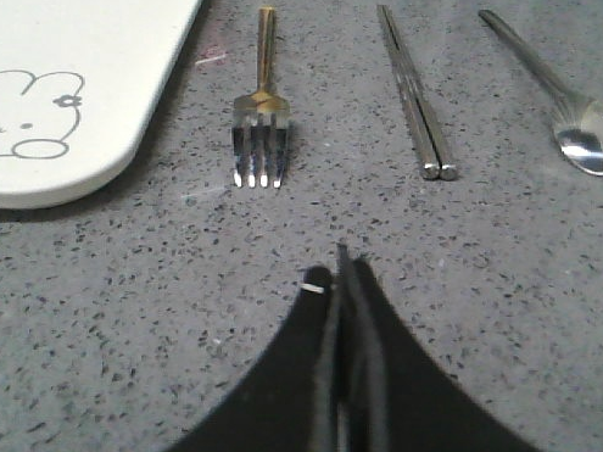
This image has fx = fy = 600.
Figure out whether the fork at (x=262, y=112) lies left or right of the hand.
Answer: The fork at (x=262, y=112)? left.
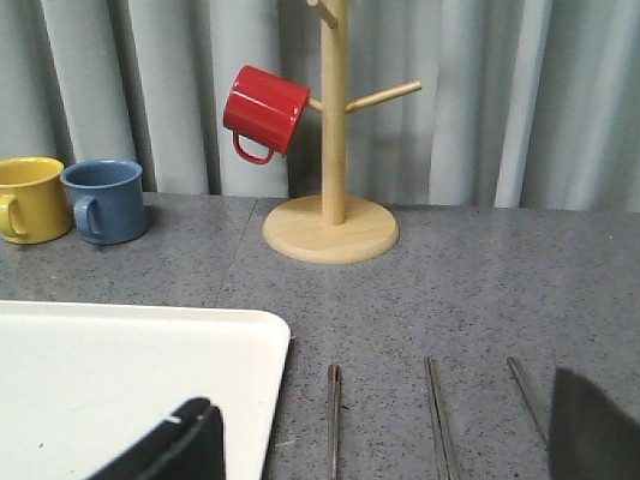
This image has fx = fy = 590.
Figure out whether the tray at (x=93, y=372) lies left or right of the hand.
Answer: The tray at (x=93, y=372)? left.
